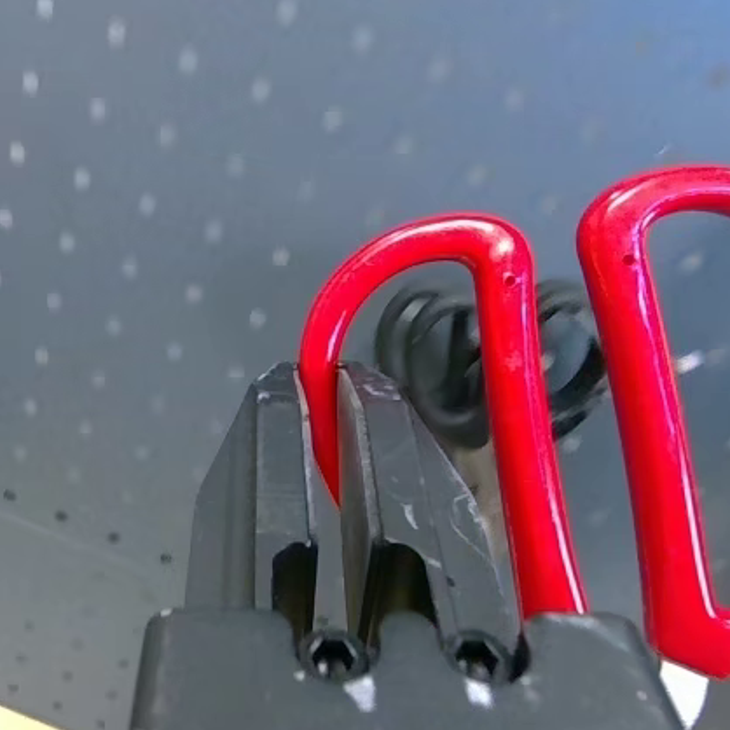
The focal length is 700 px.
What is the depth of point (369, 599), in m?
0.082
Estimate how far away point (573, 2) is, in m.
0.189
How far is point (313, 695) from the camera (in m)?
0.058
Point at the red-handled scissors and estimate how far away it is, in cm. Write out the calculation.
Pixel: (704, 636)
Edges: (704, 166), (704, 673)
Size in the image = 673 - 166 = 507 px
True size ≈ 8.2 cm
Distance from the camera = focal length * true size / size in the image = 700 * 8.2 / 507 = 11.3 cm
